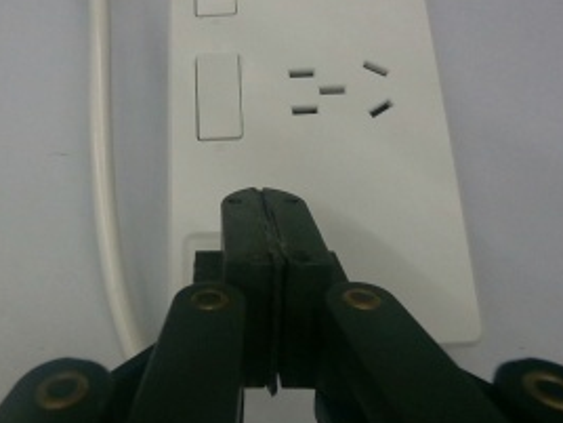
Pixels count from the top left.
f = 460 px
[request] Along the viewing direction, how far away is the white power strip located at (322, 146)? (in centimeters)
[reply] 13.9
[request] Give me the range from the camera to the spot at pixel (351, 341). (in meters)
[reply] 0.065
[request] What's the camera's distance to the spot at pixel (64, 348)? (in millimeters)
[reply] 142
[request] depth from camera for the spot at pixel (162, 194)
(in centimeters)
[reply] 15.7
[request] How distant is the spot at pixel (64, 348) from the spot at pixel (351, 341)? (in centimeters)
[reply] 11.5
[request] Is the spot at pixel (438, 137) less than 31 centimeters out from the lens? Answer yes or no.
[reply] Yes.
